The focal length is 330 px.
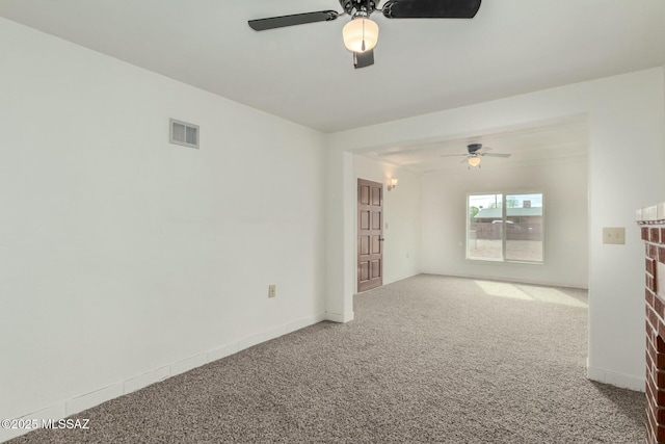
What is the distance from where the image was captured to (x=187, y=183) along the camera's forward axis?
2.81 meters

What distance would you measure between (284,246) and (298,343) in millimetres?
1051

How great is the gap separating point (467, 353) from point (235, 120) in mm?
3191

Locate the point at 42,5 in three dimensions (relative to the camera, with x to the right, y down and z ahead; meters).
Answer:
(-1.59, -1.19, 1.79)

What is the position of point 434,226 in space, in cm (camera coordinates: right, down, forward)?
(242, 10, 771)

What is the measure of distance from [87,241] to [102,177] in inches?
18.1

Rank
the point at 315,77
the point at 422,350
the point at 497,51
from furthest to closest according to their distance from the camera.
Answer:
the point at 422,350, the point at 315,77, the point at 497,51

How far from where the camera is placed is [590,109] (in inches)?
105

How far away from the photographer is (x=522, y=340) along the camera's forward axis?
348 centimetres

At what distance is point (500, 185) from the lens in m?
6.91

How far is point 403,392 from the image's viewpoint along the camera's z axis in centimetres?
241

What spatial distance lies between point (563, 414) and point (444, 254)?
18.3 ft

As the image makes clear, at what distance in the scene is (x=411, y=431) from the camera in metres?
1.97

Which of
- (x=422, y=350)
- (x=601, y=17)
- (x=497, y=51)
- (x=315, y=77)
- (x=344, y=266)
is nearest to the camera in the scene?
(x=601, y=17)

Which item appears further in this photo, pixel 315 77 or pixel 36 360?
pixel 315 77

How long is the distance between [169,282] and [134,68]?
5.52ft

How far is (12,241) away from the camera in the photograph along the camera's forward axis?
1947mm

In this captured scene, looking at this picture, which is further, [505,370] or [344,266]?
[344,266]

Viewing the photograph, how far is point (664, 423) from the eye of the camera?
1.31 m

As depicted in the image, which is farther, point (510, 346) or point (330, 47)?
point (510, 346)

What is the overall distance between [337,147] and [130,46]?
2478 mm

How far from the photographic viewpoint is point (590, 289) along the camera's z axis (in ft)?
8.70

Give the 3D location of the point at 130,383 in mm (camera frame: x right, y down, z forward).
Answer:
(-1502, 1197, 2428)
